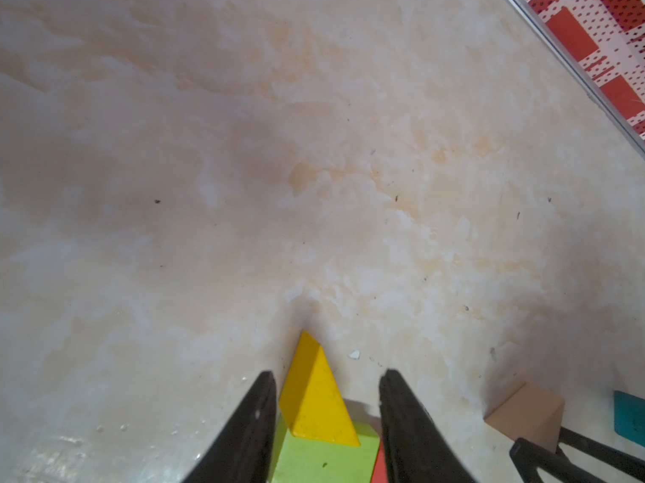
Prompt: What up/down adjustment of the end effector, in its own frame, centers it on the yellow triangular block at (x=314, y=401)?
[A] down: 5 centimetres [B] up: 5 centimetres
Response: A

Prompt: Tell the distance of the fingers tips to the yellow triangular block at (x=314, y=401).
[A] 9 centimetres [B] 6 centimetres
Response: B

